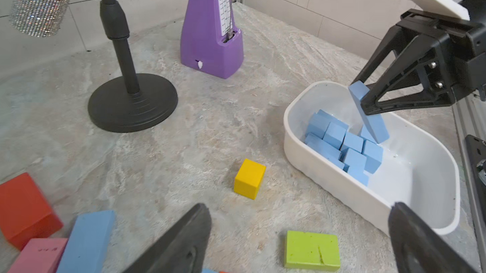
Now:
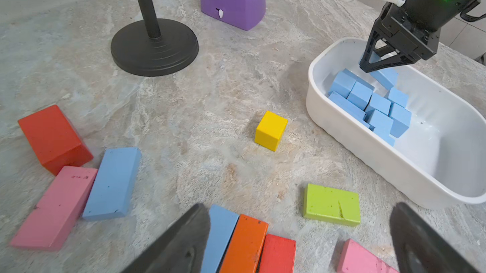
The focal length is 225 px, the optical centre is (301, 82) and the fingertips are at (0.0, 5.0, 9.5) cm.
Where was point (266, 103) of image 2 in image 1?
[245, 149]
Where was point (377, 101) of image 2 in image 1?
[350, 140]
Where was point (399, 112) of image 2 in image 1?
[372, 148]
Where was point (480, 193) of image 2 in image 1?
[448, 223]
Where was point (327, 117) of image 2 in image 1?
[304, 159]
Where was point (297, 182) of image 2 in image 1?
[277, 230]
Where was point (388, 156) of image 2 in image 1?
[362, 195]
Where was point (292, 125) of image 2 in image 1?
[271, 170]
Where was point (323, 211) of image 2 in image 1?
[303, 258]
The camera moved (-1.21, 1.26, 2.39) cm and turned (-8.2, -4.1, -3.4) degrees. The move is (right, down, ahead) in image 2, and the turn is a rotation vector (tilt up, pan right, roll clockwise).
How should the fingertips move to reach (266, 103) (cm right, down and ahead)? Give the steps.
Same point in image 1: (245, 149)
Lens distortion: small, but non-square pixels can throw off triangulation
Depth by eye ~ 32.0 cm
Right of the camera ~ -5.0 cm
Down from the camera ~ 2.8 cm
From the fingertips = (right, down, depth) - fingertips = (-5.0, 2.8, 32.0) - (0.0, 5.0, 9.5) = (-5.0, -2.2, 22.5) cm
Between the fingers? no
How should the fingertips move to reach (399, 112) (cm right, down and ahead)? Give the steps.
Same point in image 1: (372, 148)
Lens distortion: small
Without the rotation = (372, 148) rotated by (8.2, 4.1, 3.4) degrees = (384, 120)
Disparity in x = 384 - 399 = -15 px
Pixels from centre = 384 - 301 = 83 px
Depth = (focal length * move right - pixels from centre * move ahead) / disparity = (225 * (-1.21) - 83 * 2.39) / (-15) = (-272.25 - 198.37) / (-15) = -470.62 / (-15) = 31.4 cm
Right of the camera ~ 13.7 cm
Down from the camera ~ 3.9 cm
From the fingertips = (right, down, depth) - fingertips = (13.7, 3.9, 31.4) - (0.0, 5.0, 9.5) = (13.7, -1.1, 21.9) cm
Between the fingers? no
